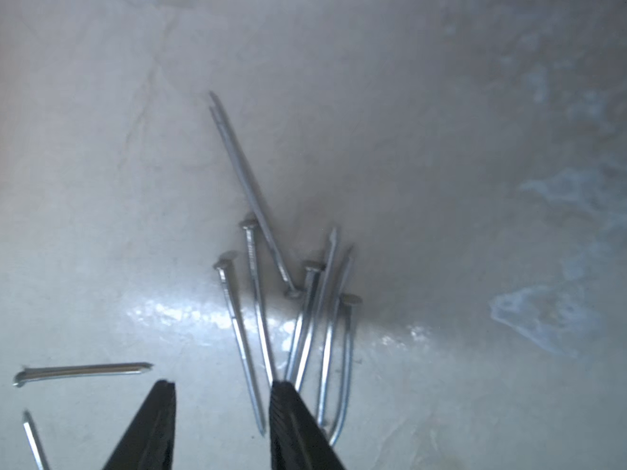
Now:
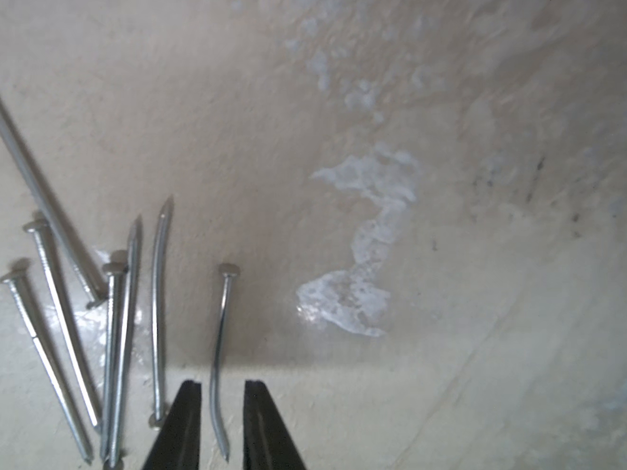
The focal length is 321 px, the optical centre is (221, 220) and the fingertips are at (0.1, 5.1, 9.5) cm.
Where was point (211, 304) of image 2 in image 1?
[395, 306]
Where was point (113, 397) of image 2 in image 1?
[291, 379]
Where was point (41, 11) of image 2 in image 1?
[269, 51]
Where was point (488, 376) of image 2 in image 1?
out of view
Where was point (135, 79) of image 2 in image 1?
[344, 101]
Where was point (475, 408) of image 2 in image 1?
out of view
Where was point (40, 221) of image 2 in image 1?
[249, 221]
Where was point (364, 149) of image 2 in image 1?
[585, 160]
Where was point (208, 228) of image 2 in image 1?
[399, 234]
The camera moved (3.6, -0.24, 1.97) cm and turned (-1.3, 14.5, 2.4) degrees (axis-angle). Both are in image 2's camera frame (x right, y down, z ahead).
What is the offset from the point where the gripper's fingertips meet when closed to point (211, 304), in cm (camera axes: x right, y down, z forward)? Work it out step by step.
Same point in image 1: (395, 306)
Lens distortion: small
Without the rotation = (395, 306) rotated by (1.3, -14.5, -2.4) degrees = (303, 285)
Parallax in x = 303 - 211 = 92 px
Pixels from centre = 303 - 221 = 82 px
Depth = (focal length * move right - pixels from centre * move ahead) / parallax = (321 * 3.6 - 82 * 1.97) / 92 = (1155.6 - 161.54) / 92 = 994.06 / 92 = 10.8 cm
Right of the camera: about -0.3 cm
Down from the camera: about 2.6 cm
Offset = (right, down, depth) - fingertips = (-0.3, 2.6, 10.8) - (0.1, 5.1, 9.5) = (-0.4, -2.5, 1.3) cm
If I closed now, would that point be between the fingertips? no
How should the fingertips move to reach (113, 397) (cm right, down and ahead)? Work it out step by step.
Same point in image 1: (291, 379)
Lens distortion: small
Without the rotation = (291, 379) rotated by (1.3, -14.5, -2.4) degrees = (215, 365)
Parallax in x = 215 - 113 = 102 px
Pixels from centre = 215 - 221 = -6 px
Depth = (focal length * move right - pixels from centre * move ahead) / parallax = (321 * 3.6 - (-6) * 1.97) / 102 = (1155.6 - (-11.82)) / 102 = 1167.42 / 102 = 11.4 cm
Right of the camera: about -3.9 cm
Down from the camera: about 5.8 cm
Offset = (right, down, depth) - fingertips = (-3.9, 5.8, 11.4) - (0.1, 5.1, 9.5) = (-4.0, 0.7, 1.9) cm
If I closed now, would that point be between the fingertips? maybe
